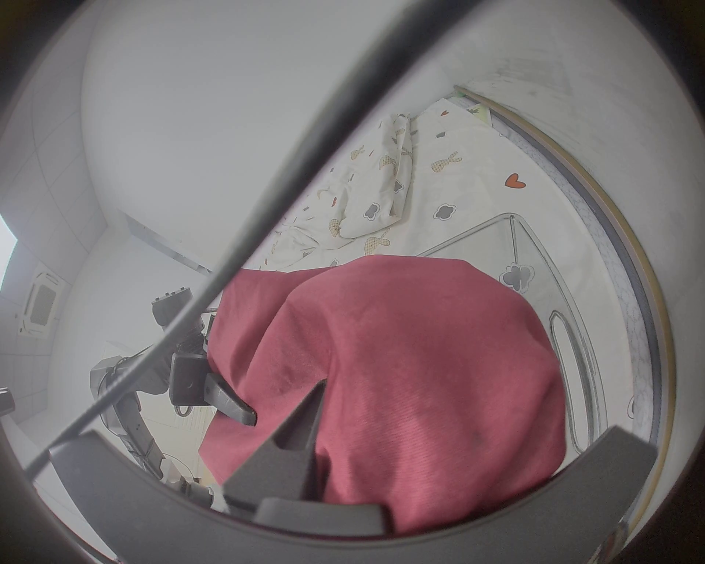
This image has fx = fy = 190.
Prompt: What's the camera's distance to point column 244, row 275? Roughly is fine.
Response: roughly 15 cm

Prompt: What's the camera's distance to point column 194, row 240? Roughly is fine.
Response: roughly 179 cm

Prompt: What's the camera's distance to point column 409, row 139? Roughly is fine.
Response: roughly 56 cm

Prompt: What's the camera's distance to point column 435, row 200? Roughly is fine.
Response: roughly 37 cm

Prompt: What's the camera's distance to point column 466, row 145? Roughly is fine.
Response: roughly 37 cm

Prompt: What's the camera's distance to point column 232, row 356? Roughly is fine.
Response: roughly 13 cm

